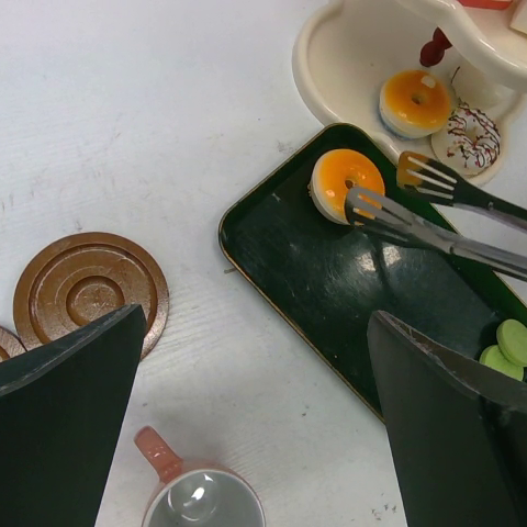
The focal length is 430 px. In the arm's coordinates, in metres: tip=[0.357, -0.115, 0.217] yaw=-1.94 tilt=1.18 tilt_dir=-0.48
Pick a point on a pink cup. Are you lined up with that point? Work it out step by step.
Pink cup: pixel (199, 493)
Spot straight below the gripper: (196, 358)
Error right in the picture ≈ 0.005 m
Error up in the picture ≈ -0.093 m
Picture right, in the arm's axes = (cos(yaw), sin(yaw)) = (cos(-1.94), sin(-1.94)) = (-0.361, -0.933)
Picture up, in the arm's axes = (-sin(yaw), cos(yaw)) = (0.933, -0.361)
Move = error right × picture right + error up × picture up = 0.005 × (-0.361, -0.933) + (-0.093) × (0.933, -0.361) = (-0.089, 0.029) m
Goal = tip + move = (0.357, -0.115) + (-0.089, 0.029) = (0.268, -0.086) m
Distance to move = √((-0.089)² + 0.029²) = 0.094 m
Lined up (within 0.02 m)? 0.094 ≥ 0.02, so no
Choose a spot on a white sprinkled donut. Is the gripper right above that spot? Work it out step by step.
White sprinkled donut: pixel (467, 145)
Spot straight below the gripper: (196, 358)
Error right in the picture ≈ 0.241 m
Error up in the picture ≈ 0.204 m
Picture right, in the arm's axes = (cos(yaw), sin(yaw)) = (cos(-1.94), sin(-1.94)) = (-0.361, -0.933)
Picture up, in the arm's axes = (-sin(yaw), cos(yaw)) = (0.933, -0.361)
Move = error right × picture right + error up × picture up = 0.241 × (-0.361, -0.933) + 0.204 × (0.933, -0.361) = (0.103, -0.298) m
Goal = tip + move = (0.357, -0.115) + (0.103, -0.298) = (0.460, -0.413) m
Distance to move = √(0.103² + (-0.298)²) = 0.315 m
Lined up (within 0.02 m)? 0.315 ≥ 0.02, so no
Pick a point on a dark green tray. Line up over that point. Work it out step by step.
Dark green tray: pixel (323, 273)
Spot straight below the gripper: (196, 358)
Error right in the picture ≈ 0.105 m
Error up in the picture ≈ 0.075 m
Picture right, in the arm's axes = (cos(yaw), sin(yaw)) = (cos(-1.94), sin(-1.94)) = (-0.361, -0.933)
Picture up, in the arm's axes = (-sin(yaw), cos(yaw)) = (0.933, -0.361)
Move = error right × picture right + error up × picture up = 0.105 × (-0.361, -0.933) + 0.075 × (0.933, -0.361) = (0.032, -0.125) m
Goal = tip + move = (0.357, -0.115) + (0.032, -0.125) = (0.389, -0.240) m
Distance to move = √(0.032² + (-0.125)²) = 0.129 m
Lined up to begin with (within 0.02 m)? 0.129 ≥ 0.02, so no
